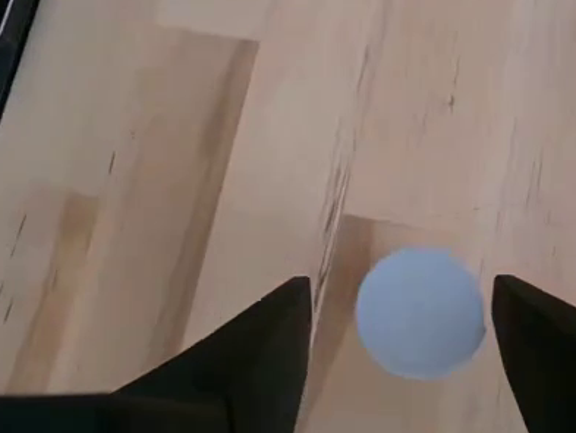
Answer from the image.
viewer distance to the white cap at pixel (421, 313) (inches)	3.5
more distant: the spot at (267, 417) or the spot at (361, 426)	spot at (361, 426)
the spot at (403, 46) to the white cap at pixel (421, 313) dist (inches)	4.4
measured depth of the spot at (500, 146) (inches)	5.9
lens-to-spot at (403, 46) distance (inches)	6.5
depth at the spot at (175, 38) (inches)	7.4
